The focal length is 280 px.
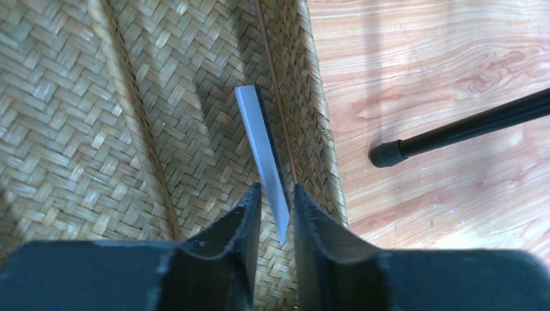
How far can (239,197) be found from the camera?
18.8cm

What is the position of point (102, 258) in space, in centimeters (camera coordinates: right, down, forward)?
(-2.1, 1.2, 3.3)

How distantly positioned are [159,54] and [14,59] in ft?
0.216

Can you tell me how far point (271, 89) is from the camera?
184 millimetres

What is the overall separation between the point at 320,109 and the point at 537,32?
296 millimetres

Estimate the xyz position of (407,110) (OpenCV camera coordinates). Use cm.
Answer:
(10.6, -4.0, 23.2)

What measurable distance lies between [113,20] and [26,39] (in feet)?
0.132

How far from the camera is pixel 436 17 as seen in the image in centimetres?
22.8

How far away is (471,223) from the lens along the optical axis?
0.284 m

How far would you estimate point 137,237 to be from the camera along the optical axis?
0.550 feet

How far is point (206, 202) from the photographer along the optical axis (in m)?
0.180

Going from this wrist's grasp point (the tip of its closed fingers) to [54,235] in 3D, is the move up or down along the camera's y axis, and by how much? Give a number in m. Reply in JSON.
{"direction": "down", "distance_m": 0.025}

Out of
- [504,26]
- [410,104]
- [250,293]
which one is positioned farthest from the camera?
[504,26]

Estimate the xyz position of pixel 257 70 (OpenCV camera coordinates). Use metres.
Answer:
(-0.014, -0.056, 0.179)

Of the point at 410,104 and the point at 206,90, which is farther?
the point at 410,104

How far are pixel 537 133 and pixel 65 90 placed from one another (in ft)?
1.389

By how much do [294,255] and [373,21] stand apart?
185mm

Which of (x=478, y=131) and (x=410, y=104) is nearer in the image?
(x=478, y=131)

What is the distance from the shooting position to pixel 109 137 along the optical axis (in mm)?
155

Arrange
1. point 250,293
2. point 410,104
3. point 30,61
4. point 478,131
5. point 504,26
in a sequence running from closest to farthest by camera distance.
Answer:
point 250,293, point 30,61, point 478,131, point 410,104, point 504,26

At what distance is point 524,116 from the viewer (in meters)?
0.144

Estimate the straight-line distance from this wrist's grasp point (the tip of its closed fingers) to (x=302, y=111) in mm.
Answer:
47

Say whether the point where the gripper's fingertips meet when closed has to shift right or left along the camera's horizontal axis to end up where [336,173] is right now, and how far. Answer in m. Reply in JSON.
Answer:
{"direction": "right", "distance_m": 0.030}

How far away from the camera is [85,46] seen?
0.144 meters

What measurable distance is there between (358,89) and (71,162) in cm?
19.1

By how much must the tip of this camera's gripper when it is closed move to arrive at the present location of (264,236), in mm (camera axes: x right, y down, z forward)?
(-9, 38, 49)
